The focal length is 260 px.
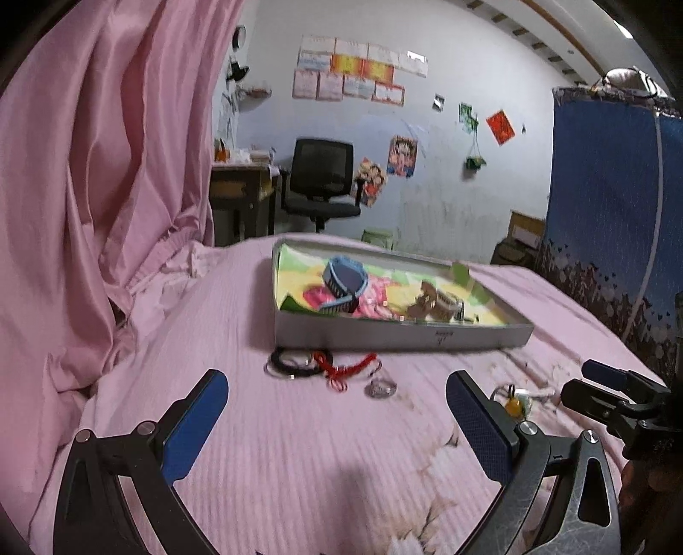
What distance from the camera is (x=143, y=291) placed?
47.3 cm

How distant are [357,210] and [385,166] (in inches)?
27.45

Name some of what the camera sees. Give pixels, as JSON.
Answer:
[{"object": "clear ring", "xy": [380, 389]}, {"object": "red knotted cord", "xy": [346, 372]}, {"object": "black bangle", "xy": [290, 363]}]

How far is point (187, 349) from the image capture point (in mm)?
193

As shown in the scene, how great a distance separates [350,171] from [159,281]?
1.607m

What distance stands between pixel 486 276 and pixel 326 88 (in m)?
1.965

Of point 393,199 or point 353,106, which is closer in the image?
point 353,106

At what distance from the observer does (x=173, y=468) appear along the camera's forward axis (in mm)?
54

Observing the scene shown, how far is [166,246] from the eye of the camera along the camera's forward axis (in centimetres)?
62.3

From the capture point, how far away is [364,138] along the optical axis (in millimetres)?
1843

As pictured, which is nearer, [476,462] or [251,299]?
[476,462]

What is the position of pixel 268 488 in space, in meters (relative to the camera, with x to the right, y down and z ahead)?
(-0.034, 0.093, 0.101)

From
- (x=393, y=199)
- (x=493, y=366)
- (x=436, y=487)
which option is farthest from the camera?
(x=393, y=199)

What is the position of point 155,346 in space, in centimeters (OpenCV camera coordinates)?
(-16.5, 4.4, 19.5)

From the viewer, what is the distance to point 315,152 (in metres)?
1.704

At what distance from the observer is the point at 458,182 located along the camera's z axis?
2.102m

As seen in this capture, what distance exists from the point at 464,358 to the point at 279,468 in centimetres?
21.6

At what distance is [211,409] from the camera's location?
0.288 ft
